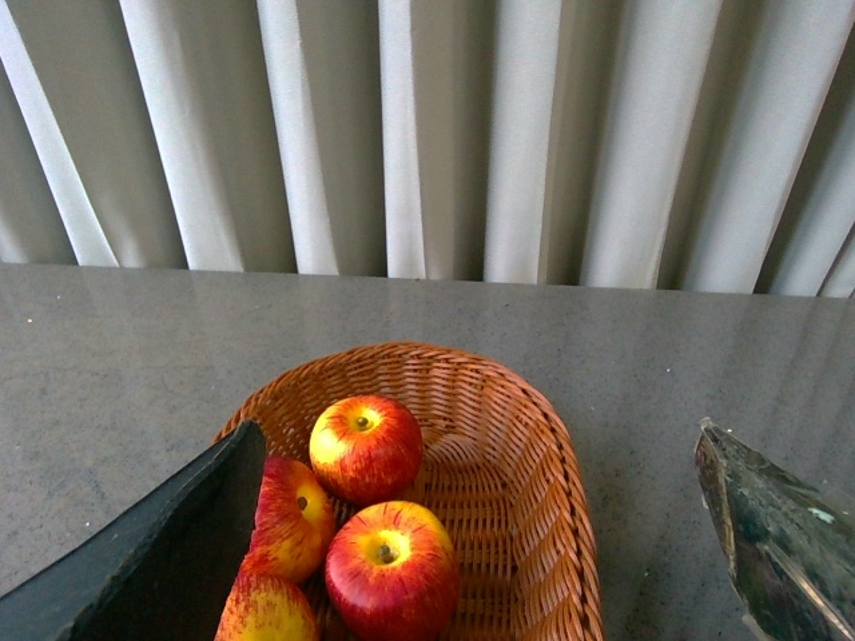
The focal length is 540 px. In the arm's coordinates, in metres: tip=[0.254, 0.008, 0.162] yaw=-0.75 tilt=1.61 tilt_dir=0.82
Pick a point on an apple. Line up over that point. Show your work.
Apple: at (390, 573)
Spot straight below the gripper: below the image
Offset right in the image ≈ -0.022 m
Offset up in the image ≈ 0.091 m
Image right, in the arm's axes = (cos(yaw), sin(yaw)) = (cos(-0.75), sin(-0.75)) = (0.732, -0.682)
Image up, in the arm's axes = (-sin(yaw), cos(yaw)) = (0.682, 0.732)
Move = offset right * image right + offset up * image up = -0.022 * (0.732, -0.682) + 0.091 * (0.682, 0.732) = (0.046, 0.082) m
Target = tip + move = (0.254, 0.008) + (0.046, 0.082) = (0.300, 0.090) m
Length of the move = sqrt(0.046^2 + 0.082^2) = 0.094 m
Already lined up (within 0.02 m)? 0.094 >= 0.02, so no
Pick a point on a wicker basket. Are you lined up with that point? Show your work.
Wicker basket: at (500, 480)
Spot straight below the gripper: below the image
Offset right in the image ≈ 0.050 m
Offset up in the image ≈ 0.208 m
Image right, in the arm's axes = (cos(yaw), sin(yaw)) = (cos(-0.75), sin(-0.75)) = (0.732, -0.682)
Image up, in the arm's axes = (-sin(yaw), cos(yaw)) = (0.682, 0.732)
Move = offset right * image right + offset up * image up = 0.050 * (0.732, -0.682) + 0.208 * (0.682, 0.732) = (0.178, 0.118) m
Target = tip + move = (0.254, 0.008) + (0.178, 0.118) = (0.432, 0.126) m
Length of the move = sqrt(0.178^2 + 0.118^2) = 0.214 m
Lined up (within 0.02 m)? 0.214 >= 0.02, so no
